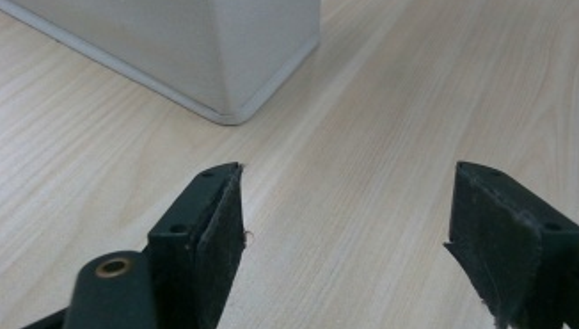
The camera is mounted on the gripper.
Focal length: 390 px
Q1. How far do you reckon the box at 210,29 is from point 125,6 in cm?
A1. 5.5 centimeters.

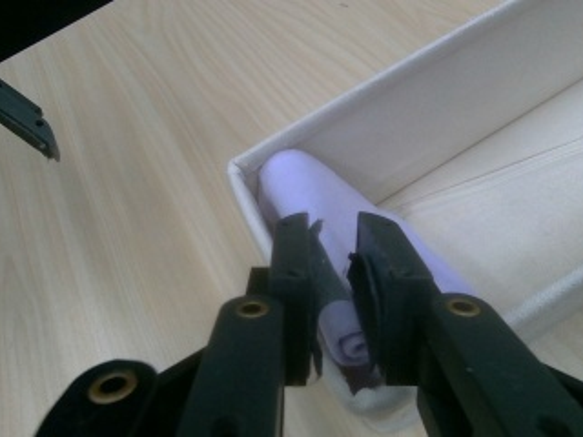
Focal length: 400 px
Q2. How far do you reckon the rolled cloth at 321,195 is from point 582,339 in cm?
A2. 15.7 centimeters.

